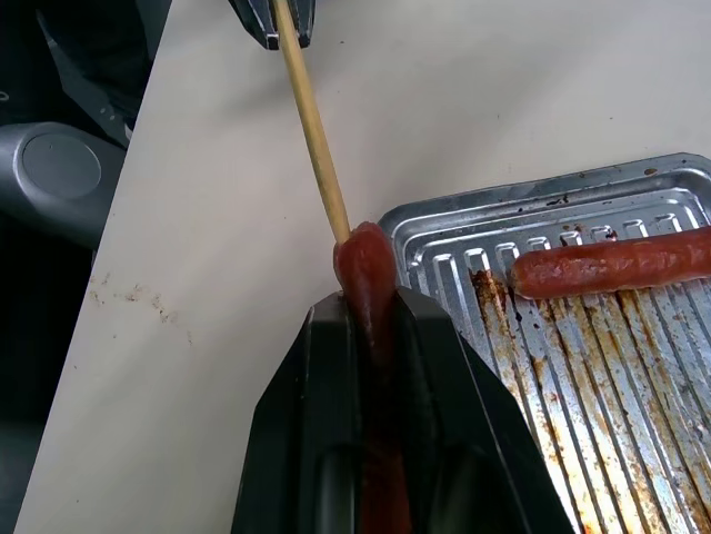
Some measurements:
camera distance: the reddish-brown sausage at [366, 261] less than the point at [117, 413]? Yes
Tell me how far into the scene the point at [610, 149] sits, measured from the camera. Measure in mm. Approximately 188 mm.
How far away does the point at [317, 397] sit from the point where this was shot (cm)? Estimated at 6.2 cm.
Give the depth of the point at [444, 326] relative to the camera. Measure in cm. The camera is 7.3 cm from the point at [444, 326].
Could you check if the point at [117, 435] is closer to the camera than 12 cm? No
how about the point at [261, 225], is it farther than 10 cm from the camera Yes
